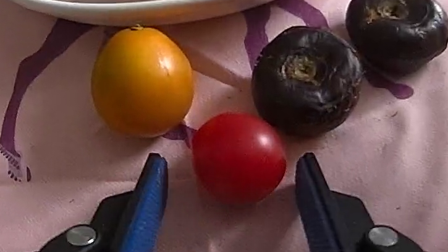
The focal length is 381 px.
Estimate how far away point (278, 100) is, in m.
0.128
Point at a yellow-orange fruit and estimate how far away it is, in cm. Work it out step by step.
Pixel: (142, 90)
Endpoints: (142, 27), (142, 137)
Size in pixels = 137 - 27 = 110 px
Actual size ≈ 3.8 cm
Distance from the camera = focal length * actual size / size in pixels = 381 * 3.8 / 110 = 13.2 cm
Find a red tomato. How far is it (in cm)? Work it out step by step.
Pixel: (238, 156)
Endpoints: (233, 112), (245, 204)
Size in pixels = sqrt((245 - 233)^2 + (204 - 112)^2) = 93 px
Actual size ≈ 2.9 cm
Distance from the camera = focal length * actual size / size in pixels = 381 * 2.9 / 93 = 11.9 cm
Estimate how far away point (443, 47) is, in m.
0.140
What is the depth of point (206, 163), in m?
0.112
